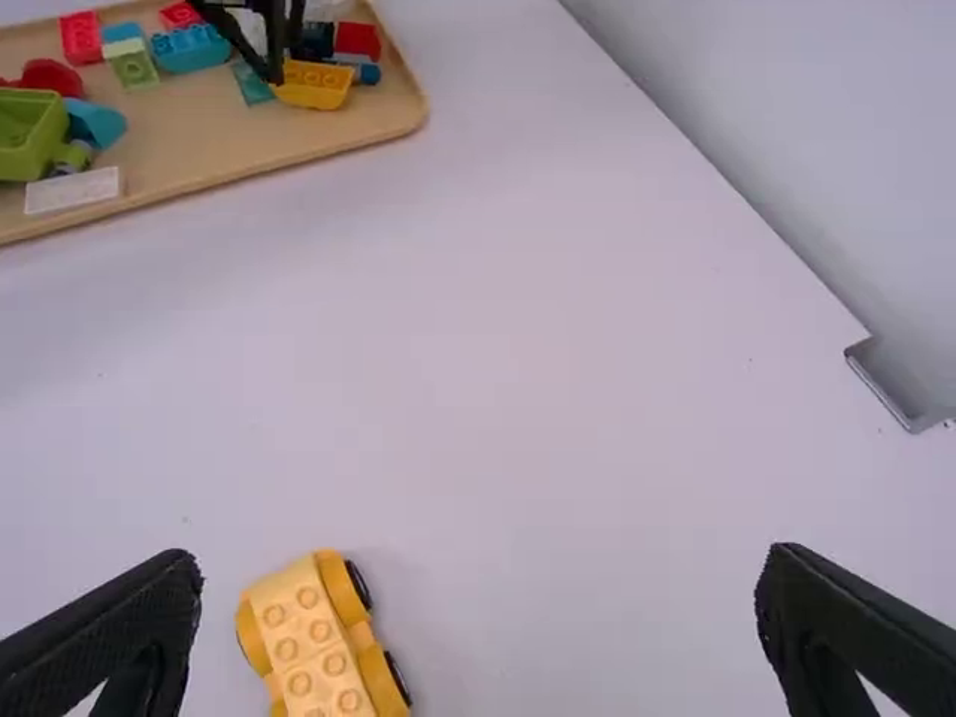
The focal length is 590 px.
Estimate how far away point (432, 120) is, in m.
0.492
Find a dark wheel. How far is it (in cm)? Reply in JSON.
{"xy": [356, 578], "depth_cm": 29.1}
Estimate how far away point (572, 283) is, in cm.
40.9
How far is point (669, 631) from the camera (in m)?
0.299
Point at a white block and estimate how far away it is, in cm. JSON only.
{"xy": [84, 187], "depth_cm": 42.6}
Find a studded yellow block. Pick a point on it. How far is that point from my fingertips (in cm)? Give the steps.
Where the fingertips would meet: at (484, 580), depth ≈ 9.5 cm
Studded yellow block: at (317, 85), depth ≈ 48.5 cm
Forward = object depth - fingertip depth = 48.5 - 9.5 = 39.0 cm
Right of the fingertips ≈ -13.6 cm
Down from the fingertips ≈ -26.8 cm
Distance = √(forward² + right² + down²) = √(39.0² + (-13.6)² + (-26.8)²) = 49.2 cm
